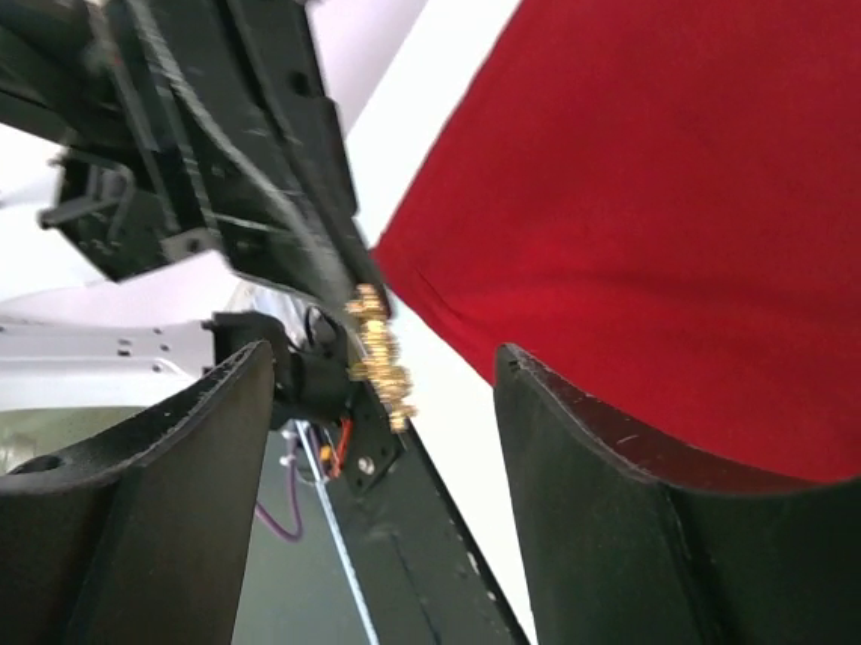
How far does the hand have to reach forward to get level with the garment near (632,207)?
Something like 8.0 inches.

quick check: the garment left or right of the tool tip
That's right.

